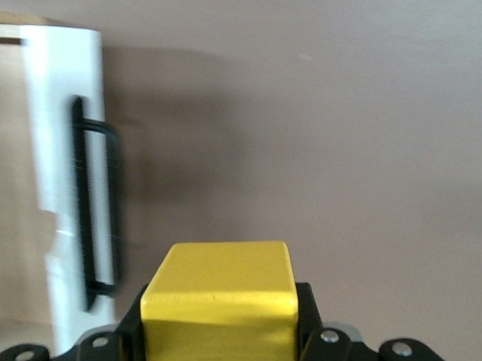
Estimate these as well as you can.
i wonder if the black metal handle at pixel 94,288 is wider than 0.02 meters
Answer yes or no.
Yes

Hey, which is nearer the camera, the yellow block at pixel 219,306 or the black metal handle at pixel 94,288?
yellow block

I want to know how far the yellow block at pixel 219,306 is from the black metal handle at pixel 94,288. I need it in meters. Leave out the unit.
0.27

